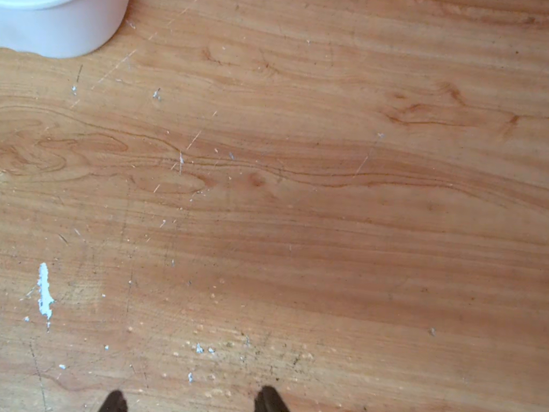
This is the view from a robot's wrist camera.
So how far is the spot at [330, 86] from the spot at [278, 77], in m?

around 0.034 m

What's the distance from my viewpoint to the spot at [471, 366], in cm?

around 23.3 cm

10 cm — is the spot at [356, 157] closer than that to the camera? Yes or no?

no

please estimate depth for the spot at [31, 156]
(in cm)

around 19.1 cm

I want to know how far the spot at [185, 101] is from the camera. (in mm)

around 221 mm

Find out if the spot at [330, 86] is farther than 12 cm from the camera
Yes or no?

yes

